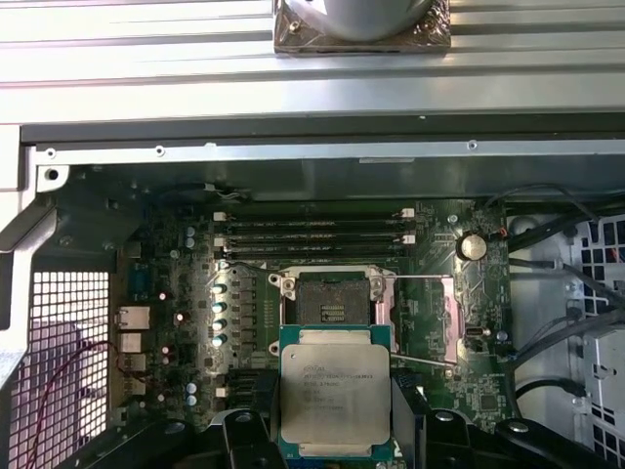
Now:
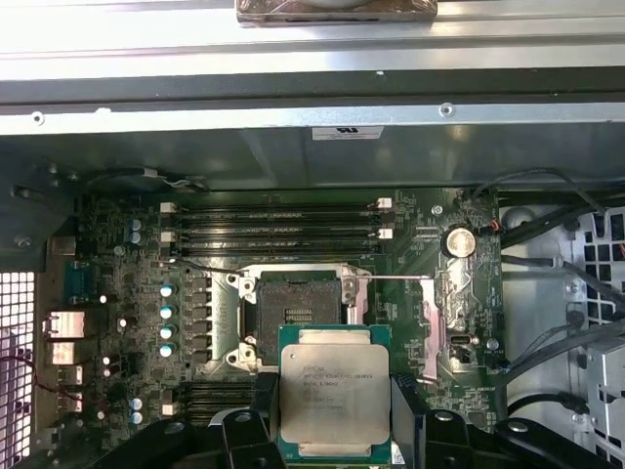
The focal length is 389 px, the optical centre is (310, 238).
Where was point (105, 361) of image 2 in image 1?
[165, 350]
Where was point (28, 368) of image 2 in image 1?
[105, 355]
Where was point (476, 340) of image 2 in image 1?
[487, 332]
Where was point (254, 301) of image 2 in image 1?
[293, 298]
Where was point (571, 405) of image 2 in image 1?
[571, 390]
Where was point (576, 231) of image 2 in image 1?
[574, 237]
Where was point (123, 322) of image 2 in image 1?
[180, 317]
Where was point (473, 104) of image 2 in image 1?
[492, 140]
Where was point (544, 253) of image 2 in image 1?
[546, 256]
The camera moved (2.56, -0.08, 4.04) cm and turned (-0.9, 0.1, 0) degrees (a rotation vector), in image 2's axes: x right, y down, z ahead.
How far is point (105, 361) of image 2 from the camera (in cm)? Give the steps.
Same point in image 1: (165, 350)
Lens distortion: small
Without the rotation = (165, 350) rotated by (0.9, -0.1, 0) degrees = (165, 343)
Shift in x = 165 - 105 = 60 px
Pixels from centre = 165 - 310 = -145 px
Depth = (focal length × move right - pixels from centre × move ahead) / shift = (389 × 2.56 - (-145) × 4.04) / 60 = (995.84 - (-585.8)) / 60 = 1581.64 / 60 = 26.4 cm
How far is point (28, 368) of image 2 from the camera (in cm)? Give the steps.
Same point in image 1: (105, 355)
Lens distortion: small
Without the rotation = (105, 355) rotated by (0.9, -0.1, 0) degrees = (105, 348)
Shift in x = 105 - 28 = 77 px
Pixels from centre = 105 - 310 = -205 px
Depth = (focal length × move right - pixels from centre × move ahead) / shift = (389 × 2.56 - (-205) × 4.04) / 77 = (995.84 - (-828.2)) / 77 = 1824.04 / 77 = 23.7 cm
